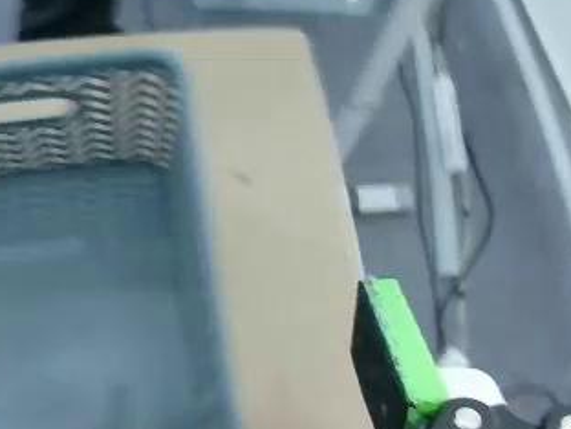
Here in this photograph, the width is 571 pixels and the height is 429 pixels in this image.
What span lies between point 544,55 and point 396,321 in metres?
1.881

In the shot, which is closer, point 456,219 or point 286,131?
point 286,131

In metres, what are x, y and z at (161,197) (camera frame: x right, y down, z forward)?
(-0.087, -0.012, 0.466)

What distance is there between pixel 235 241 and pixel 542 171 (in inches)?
54.89

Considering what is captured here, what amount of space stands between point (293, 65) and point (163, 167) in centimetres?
14.8

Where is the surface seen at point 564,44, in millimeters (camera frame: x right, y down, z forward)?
(780, -444, 1682)

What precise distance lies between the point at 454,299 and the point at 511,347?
0.582ft

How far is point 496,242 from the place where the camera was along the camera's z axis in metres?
1.541

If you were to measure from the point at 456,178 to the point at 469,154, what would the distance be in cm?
9.3

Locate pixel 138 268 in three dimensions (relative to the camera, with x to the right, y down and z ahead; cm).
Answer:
(-9.9, 3.7, 44.2)

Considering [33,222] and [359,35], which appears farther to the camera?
[359,35]

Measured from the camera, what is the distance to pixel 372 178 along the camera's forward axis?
5.083 ft

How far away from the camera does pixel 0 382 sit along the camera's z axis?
15.54 inches

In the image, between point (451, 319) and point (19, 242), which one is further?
point (451, 319)

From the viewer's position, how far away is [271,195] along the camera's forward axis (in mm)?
487

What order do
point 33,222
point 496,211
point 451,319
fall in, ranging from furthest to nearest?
1. point 496,211
2. point 451,319
3. point 33,222

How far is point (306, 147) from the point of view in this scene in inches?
20.06

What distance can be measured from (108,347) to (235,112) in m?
0.205

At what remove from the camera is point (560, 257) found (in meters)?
1.562

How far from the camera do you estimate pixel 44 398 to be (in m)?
0.396

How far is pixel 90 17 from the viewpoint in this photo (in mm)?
940

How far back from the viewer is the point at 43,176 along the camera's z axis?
45.6 cm

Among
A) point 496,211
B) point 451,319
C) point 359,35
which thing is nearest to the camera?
point 451,319
